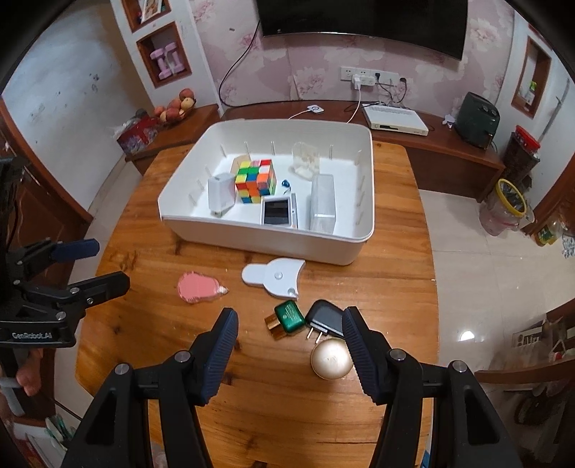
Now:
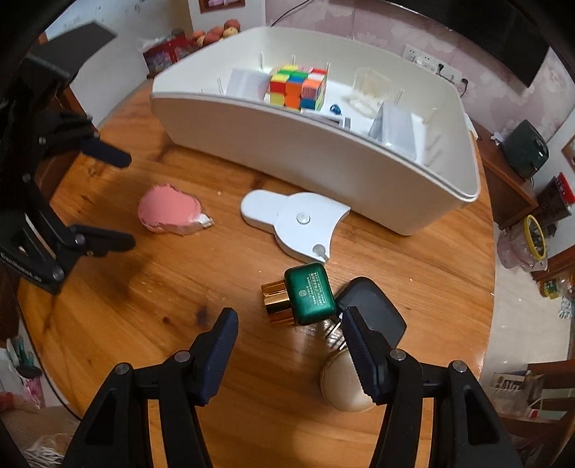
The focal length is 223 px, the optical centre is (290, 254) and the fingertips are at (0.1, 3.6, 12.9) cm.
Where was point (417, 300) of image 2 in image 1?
[365, 303]
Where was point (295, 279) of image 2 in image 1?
[280, 311]
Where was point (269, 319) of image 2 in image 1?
[272, 336]
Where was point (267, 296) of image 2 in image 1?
[268, 324]
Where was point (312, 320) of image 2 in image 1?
[293, 330]
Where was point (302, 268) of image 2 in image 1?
[282, 304]
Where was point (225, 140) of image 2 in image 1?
[220, 238]
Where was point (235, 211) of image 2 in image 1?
[239, 279]
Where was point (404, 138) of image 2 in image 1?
[327, 205]
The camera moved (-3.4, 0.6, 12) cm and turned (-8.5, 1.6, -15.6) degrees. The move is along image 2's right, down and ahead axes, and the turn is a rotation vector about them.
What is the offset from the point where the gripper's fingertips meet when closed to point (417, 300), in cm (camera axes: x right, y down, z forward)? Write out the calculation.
Same point in image 1: (365, 303)
Lens distortion: too large to triangulate
Estimated depth: about 16.7 cm
Right of the camera: about 10.9 cm
Down from the camera: about 4.0 cm
Offset = (right, down, depth) - fingertips = (10.9, 4.0, 16.7) - (0.1, 3.6, 12.9) = (10.8, 0.4, 3.8) cm
Between the fingers? no
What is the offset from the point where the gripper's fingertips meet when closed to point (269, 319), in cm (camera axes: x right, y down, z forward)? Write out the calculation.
Same point in image 1: (272, 336)
Lens distortion: too large to triangulate
Estimated depth: about 13.7 cm
Right of the camera: about -1.4 cm
Down from the camera: about 4.1 cm
Offset = (right, down, depth) - fingertips = (-1.4, 4.1, 13.7) - (0.1, 3.6, 12.9) = (-1.5, 0.5, 0.8) cm
Between the fingers? maybe
